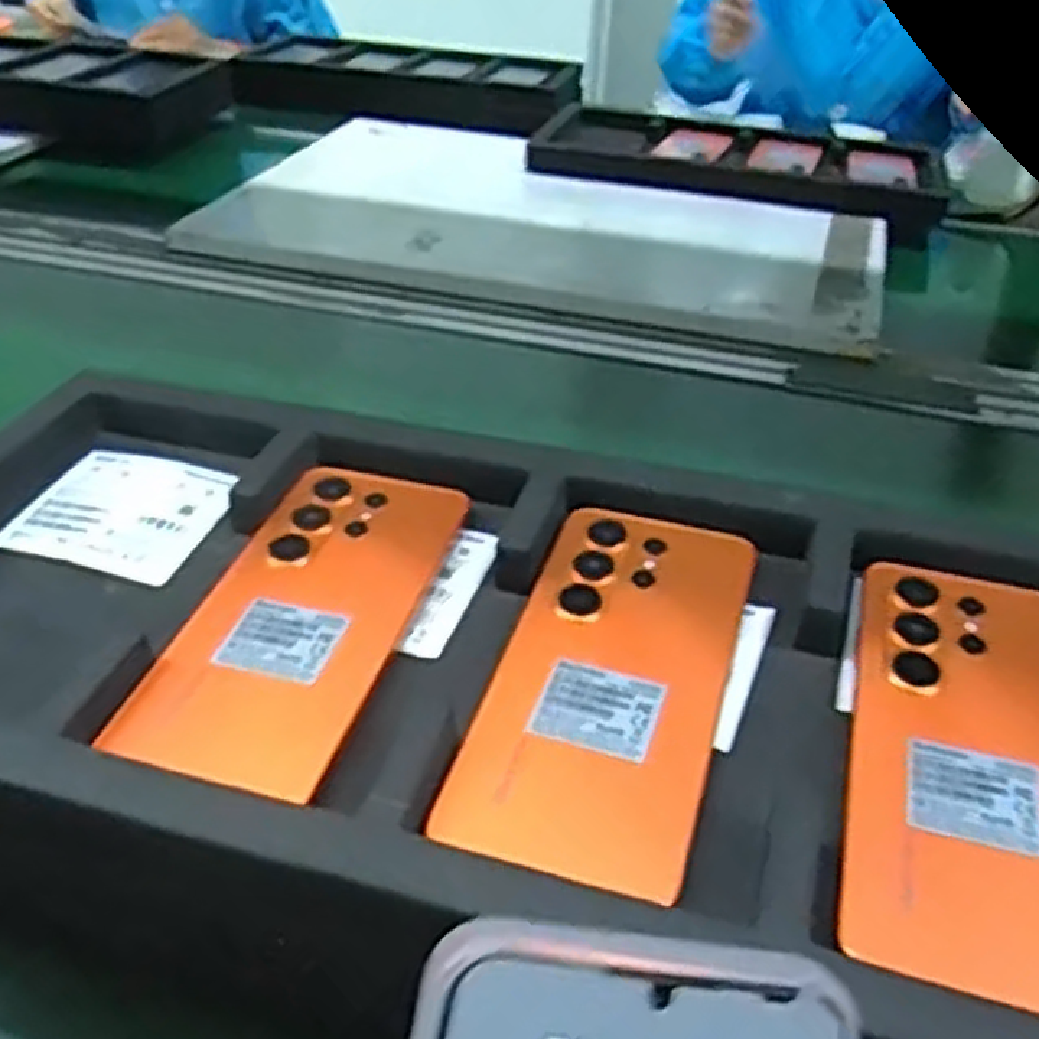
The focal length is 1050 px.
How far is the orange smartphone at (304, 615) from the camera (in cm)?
39.6
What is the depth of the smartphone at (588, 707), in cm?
36.5
